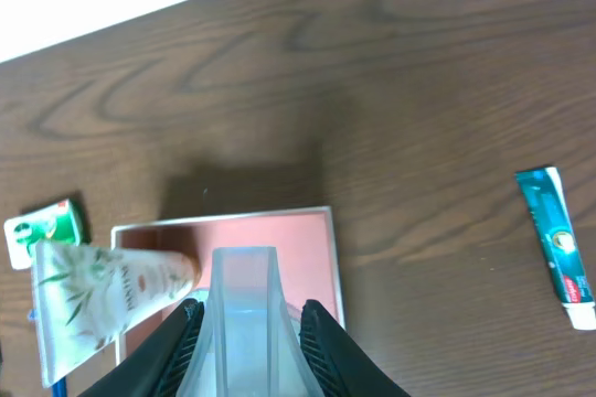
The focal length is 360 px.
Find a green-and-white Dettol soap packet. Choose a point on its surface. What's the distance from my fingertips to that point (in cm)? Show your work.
Where the fingertips would meet: pixel (247, 328), depth ≈ 9.5 cm
Green-and-white Dettol soap packet: pixel (51, 224), depth ≈ 39.9 cm
Forward = object depth - fingertip depth = 39.9 - 9.5 = 30.4 cm
Right of the fingertips ≈ -22.1 cm
Down from the fingertips ≈ -0.4 cm
Distance = √(forward² + right² + down²) = √(30.4² + (-22.1)² + (-0.4)²) = 37.6 cm
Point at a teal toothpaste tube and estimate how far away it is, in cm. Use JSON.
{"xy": [540, 180], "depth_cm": 33.6}
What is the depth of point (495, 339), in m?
0.336
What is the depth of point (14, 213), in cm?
44.2
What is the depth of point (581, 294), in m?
0.309
